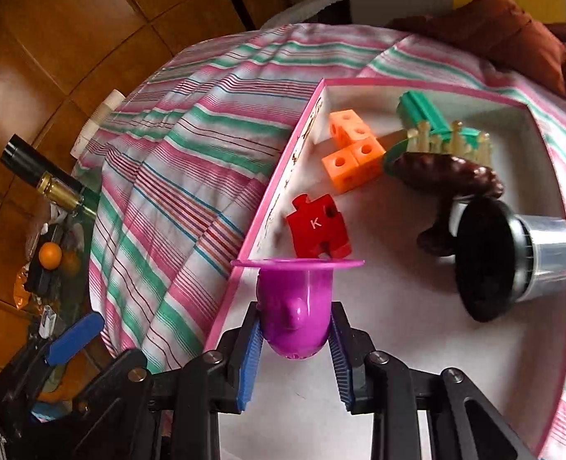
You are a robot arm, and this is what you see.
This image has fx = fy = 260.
### Can you tell how far point (x=109, y=123) is from the camera, in centimetres? A rough figure will do.
Approx. 53 centimetres.

### Check whether the distance from the camera to point (x=345, y=317) exceeds 4 centimetres. Yes or no?
Yes.

### Point (x=460, y=172) nearer to the lens than point (x=227, y=431)? Yes or no?
Yes.

### What is the depth value of point (x=385, y=365), in centimetres? A rough figure will do.
Approx. 7 centimetres.

### At what distance from the camera does point (x=316, y=119) appear, in centimetres? A rough figure will do.
Approx. 19 centimetres.

### What's the camera depth reading for point (x=327, y=30), in centimetres? A rough figure will do.
Approx. 31 centimetres.

### From point (x=327, y=30), how far is point (x=227, y=431), in centimetres? A rough figure will do.
Approx. 50 centimetres.

